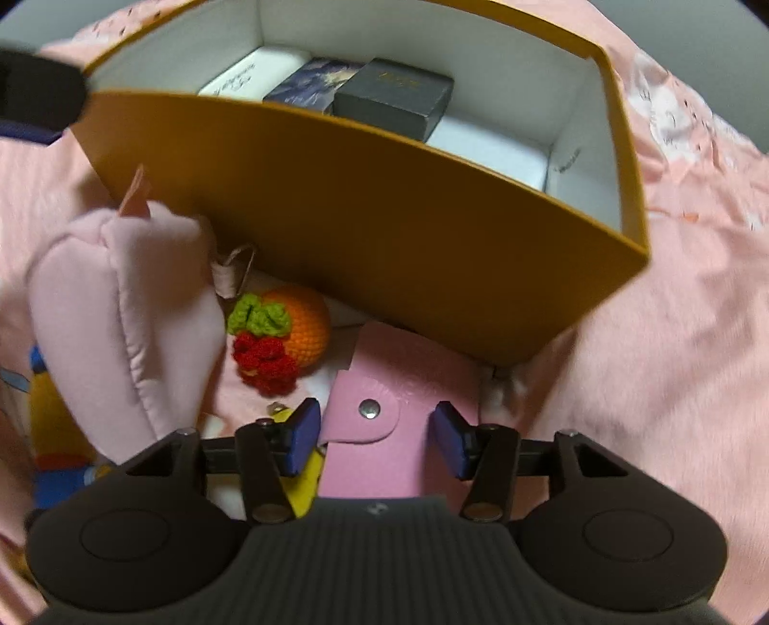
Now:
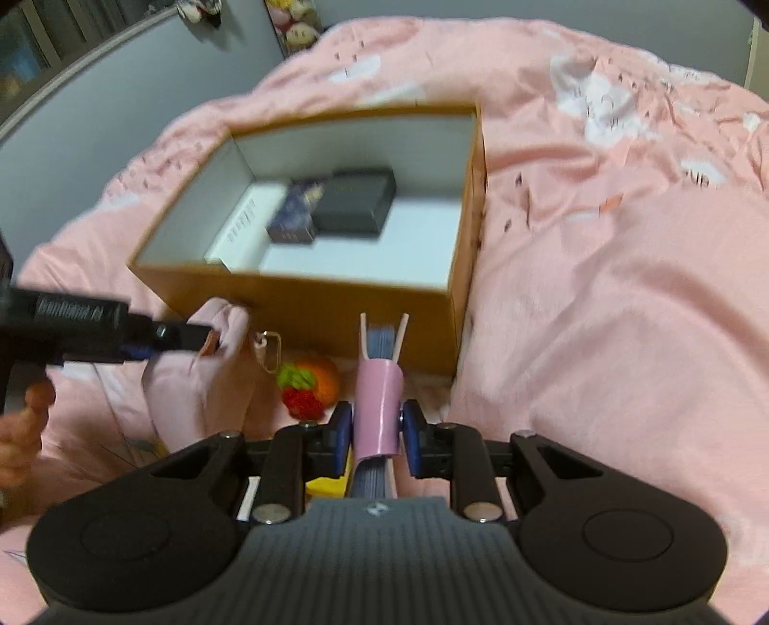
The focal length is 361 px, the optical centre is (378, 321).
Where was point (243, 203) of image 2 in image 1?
[239, 66]
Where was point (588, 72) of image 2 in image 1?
[658, 82]
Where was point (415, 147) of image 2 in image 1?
[499, 64]
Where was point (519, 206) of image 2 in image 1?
hidden
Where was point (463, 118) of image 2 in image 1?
[577, 55]
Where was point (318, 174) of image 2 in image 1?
[351, 58]
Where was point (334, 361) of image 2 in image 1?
[329, 304]
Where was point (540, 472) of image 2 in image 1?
on the gripper
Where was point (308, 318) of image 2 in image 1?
[330, 224]
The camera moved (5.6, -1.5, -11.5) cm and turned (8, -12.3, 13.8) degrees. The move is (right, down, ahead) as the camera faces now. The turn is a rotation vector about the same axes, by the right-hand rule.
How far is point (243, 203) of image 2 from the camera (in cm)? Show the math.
Same point in image 1: (239, 66)
Lens distortion: too large to triangulate
Depth by eye: about 41.5 cm
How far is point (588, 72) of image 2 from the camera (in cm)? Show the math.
Same point in image 1: (658, 82)
Lens distortion: too large to triangulate
Depth by eye: about 40.3 cm
